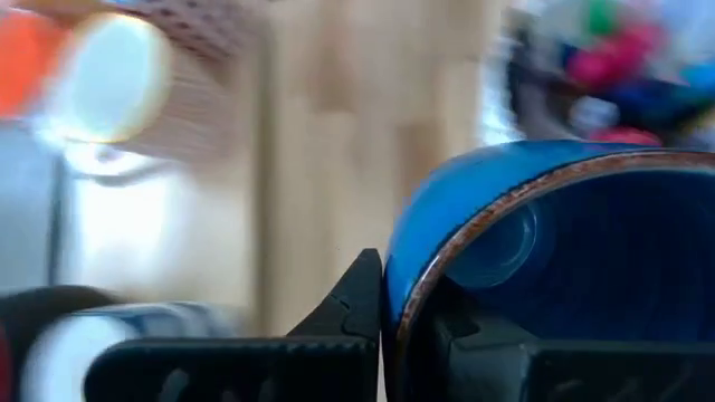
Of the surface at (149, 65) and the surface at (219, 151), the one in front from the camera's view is the surface at (149, 65).
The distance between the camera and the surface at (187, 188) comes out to 324 millimeters.
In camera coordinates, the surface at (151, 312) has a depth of 227 millimeters.
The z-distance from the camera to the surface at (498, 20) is 314 millimeters.
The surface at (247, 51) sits 324 millimeters from the camera.
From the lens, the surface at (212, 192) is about 317 millimeters away.
